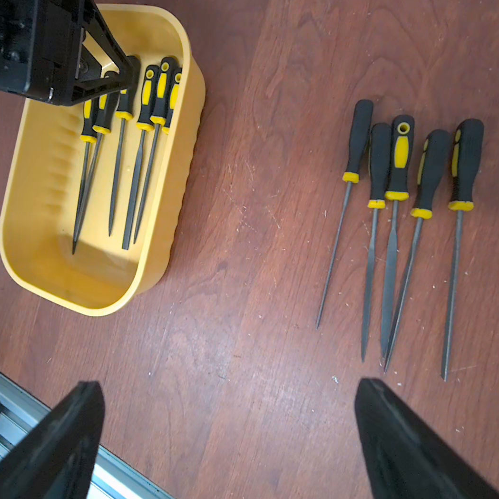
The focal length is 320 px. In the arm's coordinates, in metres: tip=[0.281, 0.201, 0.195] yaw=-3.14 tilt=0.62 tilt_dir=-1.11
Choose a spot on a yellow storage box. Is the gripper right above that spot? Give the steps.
Yellow storage box: at (96, 306)
Where the gripper would land: (299, 303)
Error right in the picture ≈ -0.158 m
Error up in the picture ≈ -0.002 m
Picture right, in the arm's axes = (cos(yaw), sin(yaw)) = (cos(-3.14), sin(-3.14)) = (-1.000, -0.002)
Picture up, in the arm's axes = (-sin(yaw), cos(yaw)) = (0.002, -1.000)
Move = error right × picture right + error up × picture up = -0.158 × (-1.000, -0.002) + (-0.002) × (0.002, -1.000) = (0.158, 0.002) m
Goal = tip + move = (0.281, 0.201) + (0.158, 0.002) = (0.439, 0.203) m
Distance to move = √(0.158² + 0.002²) = 0.158 m
Lined up (within 0.02 m)? 0.158 ≥ 0.02, so no
